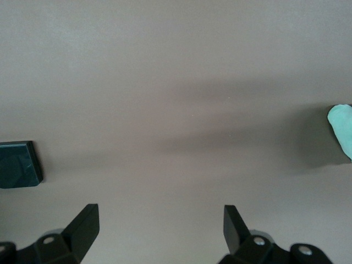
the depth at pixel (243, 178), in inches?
16.6 inches
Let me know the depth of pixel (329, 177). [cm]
43.4 centimeters
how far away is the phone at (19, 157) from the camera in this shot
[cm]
36.3 centimeters
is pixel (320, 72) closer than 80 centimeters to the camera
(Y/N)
Y
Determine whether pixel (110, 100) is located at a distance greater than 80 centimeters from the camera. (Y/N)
N
